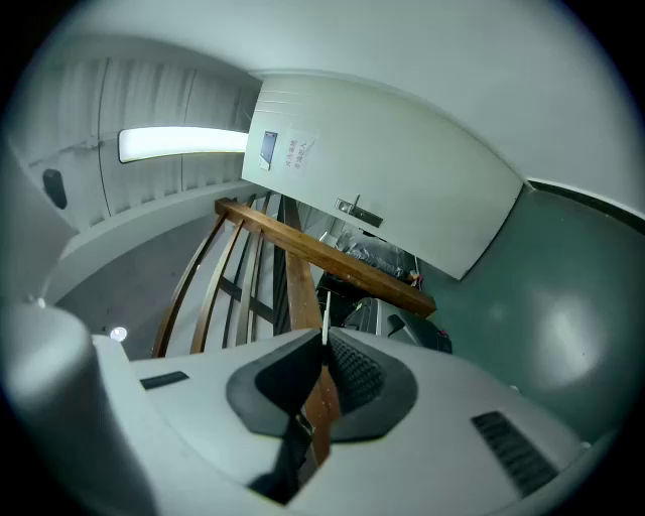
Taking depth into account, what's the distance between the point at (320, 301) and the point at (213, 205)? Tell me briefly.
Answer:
Best guess: 1.58 meters.
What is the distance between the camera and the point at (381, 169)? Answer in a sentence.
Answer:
Its depth is about 0.87 meters.
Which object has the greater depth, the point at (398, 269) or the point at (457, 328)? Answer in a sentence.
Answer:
I'd go with the point at (398, 269).
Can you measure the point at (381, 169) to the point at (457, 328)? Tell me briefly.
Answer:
Roughly 1.28 meters.
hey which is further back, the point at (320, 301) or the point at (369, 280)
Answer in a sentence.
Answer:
The point at (320, 301) is deeper.
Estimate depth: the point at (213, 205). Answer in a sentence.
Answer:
The camera is 1.38 meters from the point at (213, 205).
